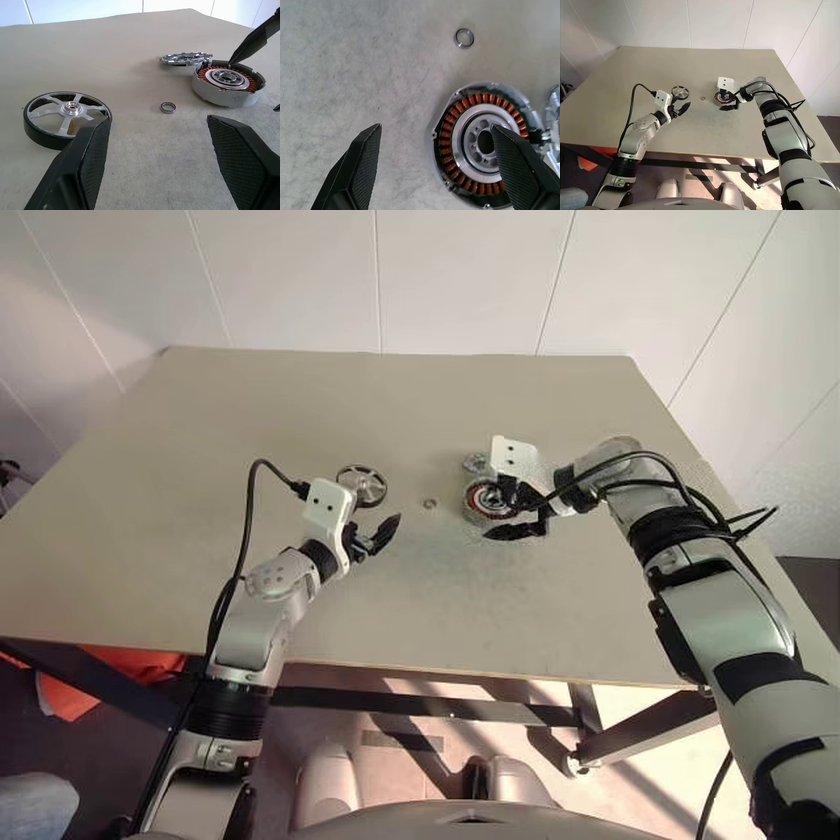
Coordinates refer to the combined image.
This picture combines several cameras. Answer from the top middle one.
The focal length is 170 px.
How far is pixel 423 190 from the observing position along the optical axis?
0.134m

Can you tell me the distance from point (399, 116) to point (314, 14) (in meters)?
0.110

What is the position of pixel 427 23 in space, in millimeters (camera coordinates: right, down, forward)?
(10, -76, 164)

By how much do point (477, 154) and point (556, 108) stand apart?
3.74 inches

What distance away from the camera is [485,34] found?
0.563ft

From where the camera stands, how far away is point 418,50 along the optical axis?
0.157 m

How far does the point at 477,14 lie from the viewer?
6.87 inches

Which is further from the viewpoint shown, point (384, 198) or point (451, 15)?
point (451, 15)

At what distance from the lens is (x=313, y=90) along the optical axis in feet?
0.437

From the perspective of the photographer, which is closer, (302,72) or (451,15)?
(302,72)

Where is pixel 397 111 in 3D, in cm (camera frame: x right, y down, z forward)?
(-1.6, 0.6, 14.3)

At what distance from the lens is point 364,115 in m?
0.137

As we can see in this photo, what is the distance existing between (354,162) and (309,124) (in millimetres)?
83

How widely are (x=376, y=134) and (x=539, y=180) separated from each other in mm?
73

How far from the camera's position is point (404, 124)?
141 mm

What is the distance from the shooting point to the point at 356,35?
0.484 ft
